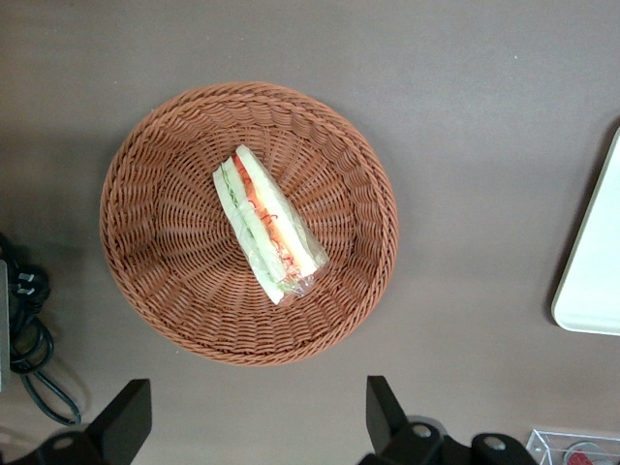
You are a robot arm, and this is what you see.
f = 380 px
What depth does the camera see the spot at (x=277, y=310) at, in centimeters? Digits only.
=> 44.3
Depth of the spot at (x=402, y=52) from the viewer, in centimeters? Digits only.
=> 36.9
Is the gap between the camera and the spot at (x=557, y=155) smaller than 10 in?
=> no
